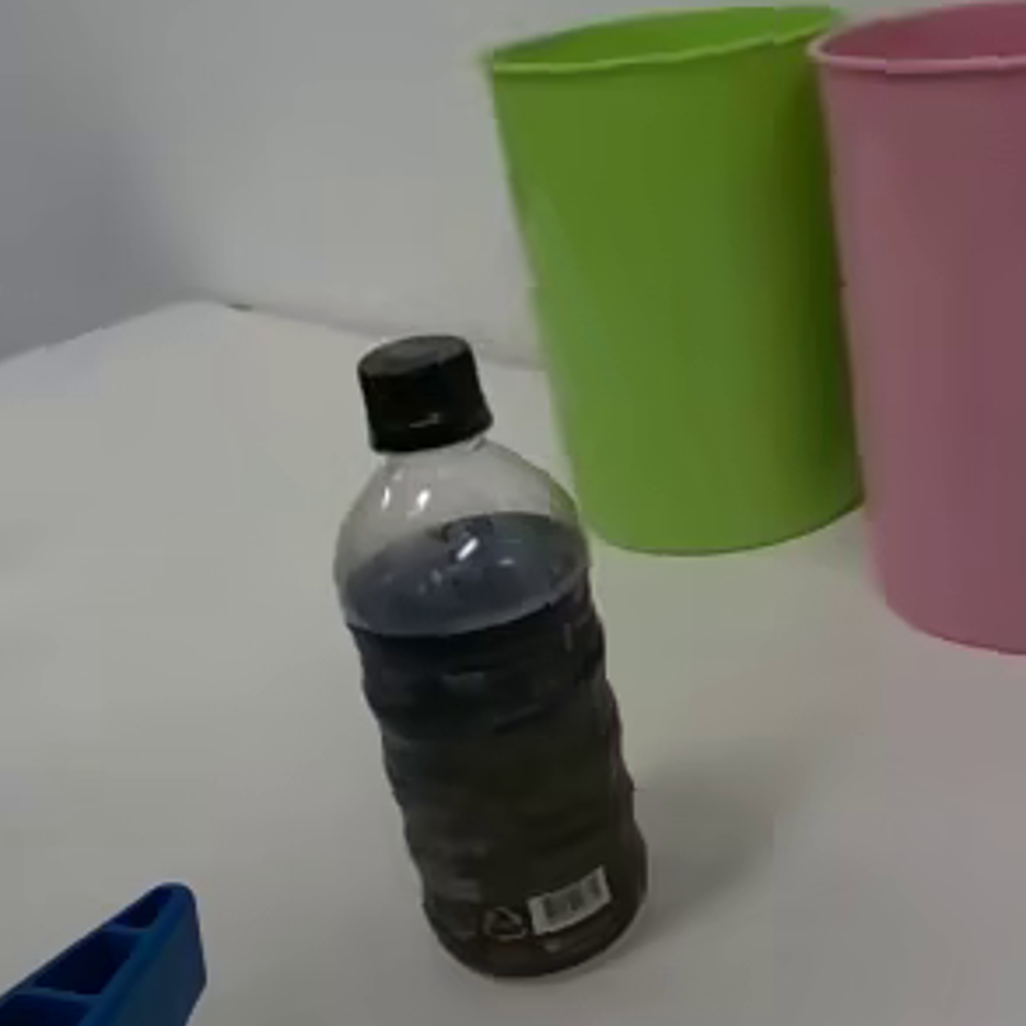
What would the bottle measure tip to tip (centimeters)? Leave out the unit.
18.6
Before I do anything, I need to know how wide the bottle is. In centimeters, please. Leave out the unit.
6.6
Depth reading at the bottle (centimeters)? Leave out the unit.
35.8
